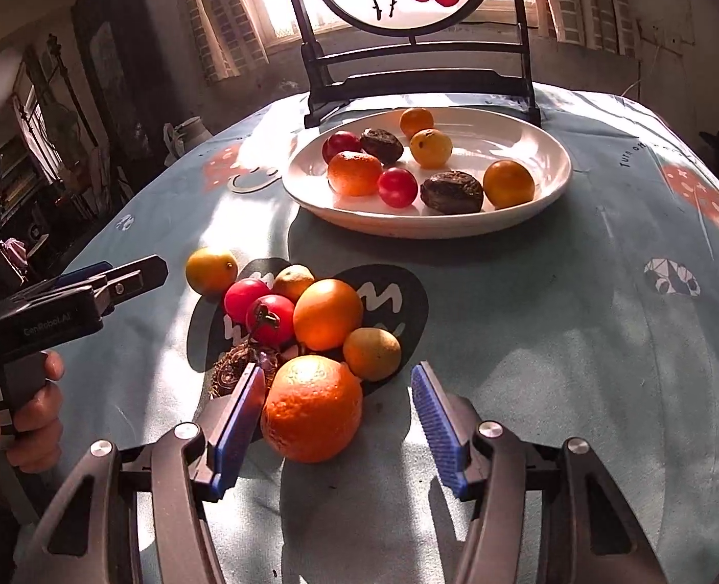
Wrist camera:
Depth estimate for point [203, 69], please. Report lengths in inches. 34.4
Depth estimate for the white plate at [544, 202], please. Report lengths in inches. 6.5
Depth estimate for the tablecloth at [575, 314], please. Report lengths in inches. 5.8
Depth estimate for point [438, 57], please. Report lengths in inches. 32.0
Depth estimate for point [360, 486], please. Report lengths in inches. 4.6
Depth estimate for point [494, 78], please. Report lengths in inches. 14.3
